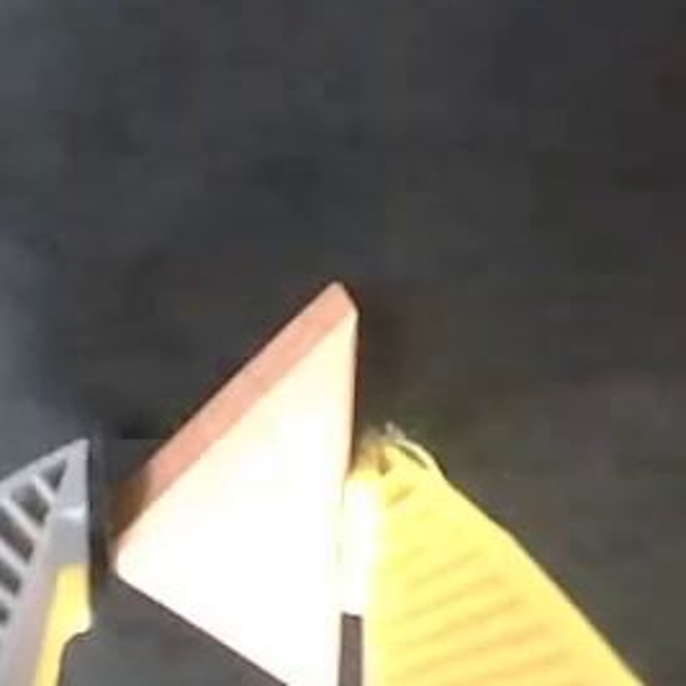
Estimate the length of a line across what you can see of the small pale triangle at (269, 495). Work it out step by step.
Physical size ~ 2.0 cm
Opposite edges: (135, 488), (343, 500)
Size in pixels = sqrt((343 - 135)**2 + (500 - 488)**2) = 208 px
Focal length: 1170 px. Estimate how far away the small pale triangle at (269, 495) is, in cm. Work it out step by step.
Distance from the camera = focal length * physical size / size in pixels = 1170 * 2.0 / 208 = 11.2 cm
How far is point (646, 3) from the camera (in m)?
0.098
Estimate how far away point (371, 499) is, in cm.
11.4
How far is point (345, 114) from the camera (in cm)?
10.1
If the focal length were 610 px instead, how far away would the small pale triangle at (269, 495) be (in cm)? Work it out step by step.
Distance from the camera = focal length * physical size / size in pixels = 610 * 2.0 / 208 = 5.9 cm
